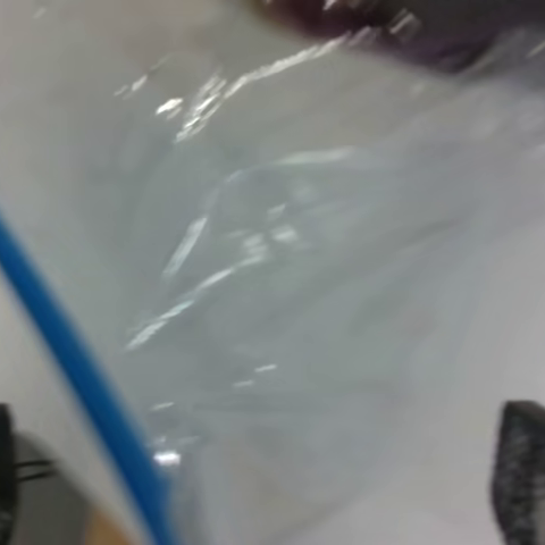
forward TCP travel left to the strip near (16, 274): 28.4 cm
TCP lateral offset to the strip near (16, 274): left by 13.1 cm
